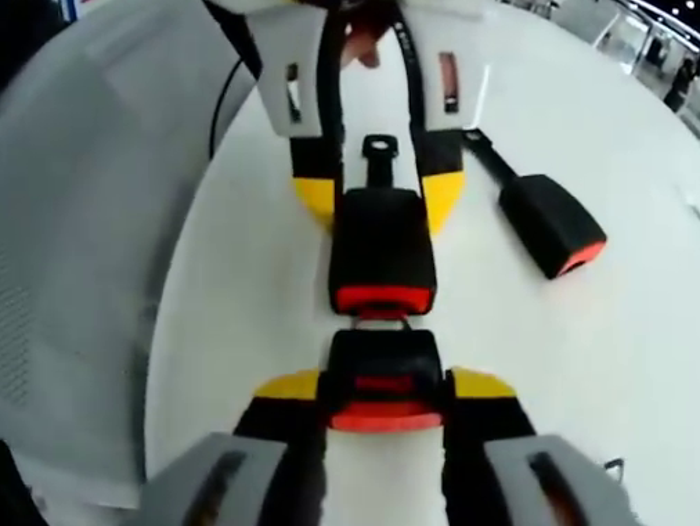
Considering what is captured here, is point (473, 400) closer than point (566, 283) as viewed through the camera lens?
Yes

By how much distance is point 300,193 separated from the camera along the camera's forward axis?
0.474 feet

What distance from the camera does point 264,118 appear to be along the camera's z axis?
0.833 feet

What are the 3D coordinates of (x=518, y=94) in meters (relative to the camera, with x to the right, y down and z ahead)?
(0.211, -0.213, 0.281)

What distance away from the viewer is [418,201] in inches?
6.13

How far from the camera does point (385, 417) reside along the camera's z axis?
0.339 ft

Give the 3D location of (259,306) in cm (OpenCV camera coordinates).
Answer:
(-5.1, 2.5, 15.7)

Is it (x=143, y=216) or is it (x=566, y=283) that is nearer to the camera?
(x=566, y=283)

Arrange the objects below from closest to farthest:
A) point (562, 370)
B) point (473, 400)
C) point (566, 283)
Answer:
point (473, 400) → point (562, 370) → point (566, 283)

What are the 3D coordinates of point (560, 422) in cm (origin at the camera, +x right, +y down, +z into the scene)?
(11.2, 9.1, 11.1)

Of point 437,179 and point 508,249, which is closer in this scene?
point 437,179

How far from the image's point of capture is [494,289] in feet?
0.507

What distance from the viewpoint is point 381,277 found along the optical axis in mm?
129

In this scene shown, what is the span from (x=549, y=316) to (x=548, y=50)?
71.0cm

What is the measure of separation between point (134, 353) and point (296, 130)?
0.575 feet

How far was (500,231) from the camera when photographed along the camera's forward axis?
0.175 m

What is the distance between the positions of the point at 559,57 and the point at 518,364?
72.0cm

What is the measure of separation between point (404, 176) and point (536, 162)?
0.422 ft

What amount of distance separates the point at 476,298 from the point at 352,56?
0.145m

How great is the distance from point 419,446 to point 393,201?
0.128 m

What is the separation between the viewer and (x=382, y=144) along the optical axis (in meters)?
0.219

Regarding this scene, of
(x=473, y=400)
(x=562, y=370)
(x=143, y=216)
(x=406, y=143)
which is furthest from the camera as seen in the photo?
(x=406, y=143)

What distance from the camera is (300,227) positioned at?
0.183m
